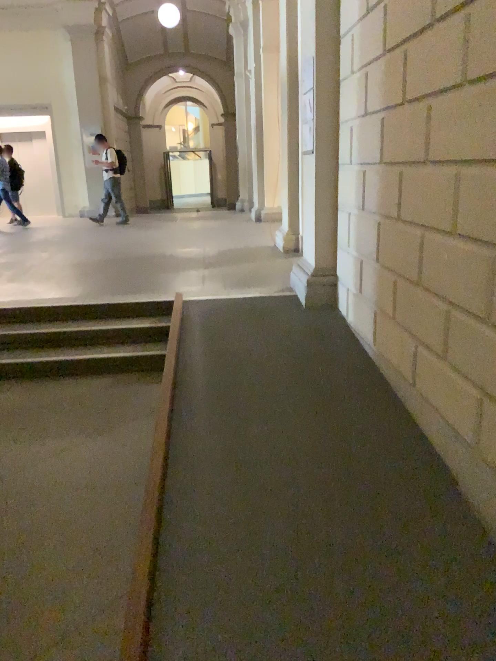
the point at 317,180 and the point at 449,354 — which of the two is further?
the point at 317,180

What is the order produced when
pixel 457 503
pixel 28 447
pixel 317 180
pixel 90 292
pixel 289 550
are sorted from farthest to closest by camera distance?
pixel 90 292
pixel 317 180
pixel 28 447
pixel 457 503
pixel 289 550

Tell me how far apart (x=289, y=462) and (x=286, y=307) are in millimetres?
2047

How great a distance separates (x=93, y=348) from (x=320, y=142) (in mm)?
2464

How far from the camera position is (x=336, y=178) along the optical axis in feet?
13.7

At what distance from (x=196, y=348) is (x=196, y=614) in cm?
209

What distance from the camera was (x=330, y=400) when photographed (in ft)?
9.86

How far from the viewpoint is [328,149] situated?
4285mm

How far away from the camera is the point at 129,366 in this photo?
4.25 metres

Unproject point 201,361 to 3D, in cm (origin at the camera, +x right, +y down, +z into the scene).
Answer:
(-29, 24, 350)

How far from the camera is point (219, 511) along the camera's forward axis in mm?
2201

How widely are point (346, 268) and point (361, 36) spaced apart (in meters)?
1.50

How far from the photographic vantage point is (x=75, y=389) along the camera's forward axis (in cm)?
388

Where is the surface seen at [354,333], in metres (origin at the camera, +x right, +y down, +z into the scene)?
(0.74, 0.07, 3.81)

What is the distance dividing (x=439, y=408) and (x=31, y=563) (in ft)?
5.94

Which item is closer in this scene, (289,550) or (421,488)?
(289,550)

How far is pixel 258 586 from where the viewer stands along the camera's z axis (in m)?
1.85

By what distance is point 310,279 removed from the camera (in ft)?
15.1

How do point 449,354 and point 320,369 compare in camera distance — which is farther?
point 320,369

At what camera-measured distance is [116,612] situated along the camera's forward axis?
6.28ft

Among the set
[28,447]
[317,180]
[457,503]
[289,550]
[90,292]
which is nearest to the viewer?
[289,550]

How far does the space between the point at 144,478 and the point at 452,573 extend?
1484mm

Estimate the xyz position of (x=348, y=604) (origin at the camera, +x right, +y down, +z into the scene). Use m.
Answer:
(0.33, 0.90, 1.77)
